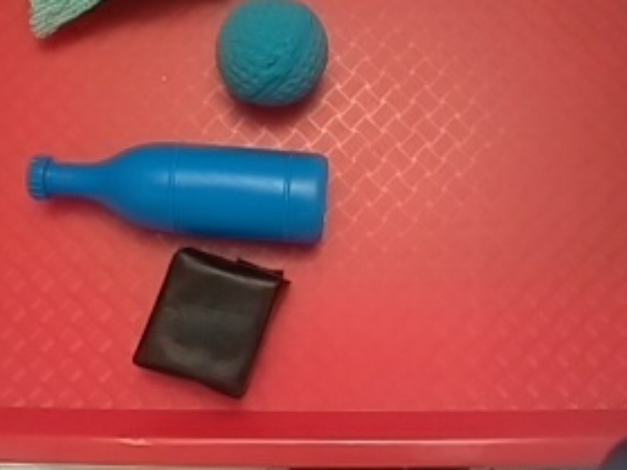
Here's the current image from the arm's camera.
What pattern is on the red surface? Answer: A woven, crisscross pattern.
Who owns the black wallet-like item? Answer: Can't tell from the photo.
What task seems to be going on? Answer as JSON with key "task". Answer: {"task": "possibly picking up or sorting objects; nothing is being held in view"}
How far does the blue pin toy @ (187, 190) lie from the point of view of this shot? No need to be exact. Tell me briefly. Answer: About 10 inches.
